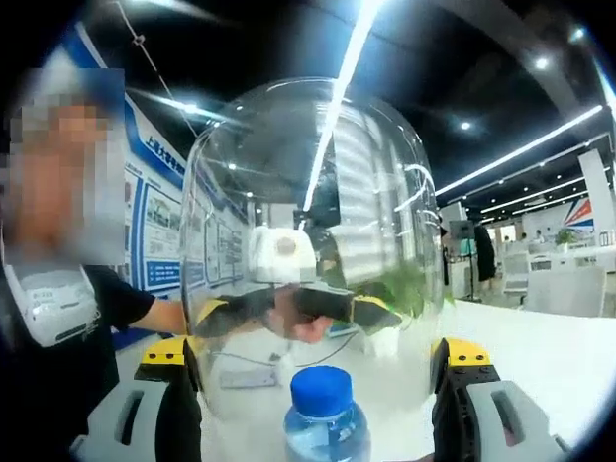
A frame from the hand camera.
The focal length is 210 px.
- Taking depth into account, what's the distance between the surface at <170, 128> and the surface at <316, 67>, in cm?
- Roughly 187.9 centimeters.
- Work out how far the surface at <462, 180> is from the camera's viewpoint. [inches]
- I'd estimate 130.7 inches.
